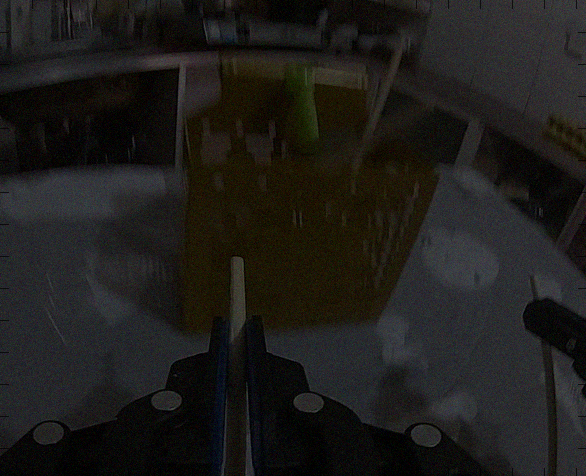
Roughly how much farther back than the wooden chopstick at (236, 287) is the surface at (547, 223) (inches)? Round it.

approx. 46 in

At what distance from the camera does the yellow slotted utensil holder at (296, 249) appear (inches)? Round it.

approx. 9 in

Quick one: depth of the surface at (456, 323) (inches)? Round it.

approx. 12 in

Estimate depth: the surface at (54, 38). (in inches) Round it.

approx. 41 in

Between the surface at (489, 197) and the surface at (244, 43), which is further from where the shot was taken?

the surface at (244, 43)

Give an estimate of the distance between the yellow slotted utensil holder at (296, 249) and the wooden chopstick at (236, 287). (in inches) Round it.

approx. 4 in

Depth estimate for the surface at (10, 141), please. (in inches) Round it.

approx. 45 in

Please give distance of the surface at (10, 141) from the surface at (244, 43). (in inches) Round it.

approx. 39 in

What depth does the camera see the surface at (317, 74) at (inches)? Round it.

approx. 9 in

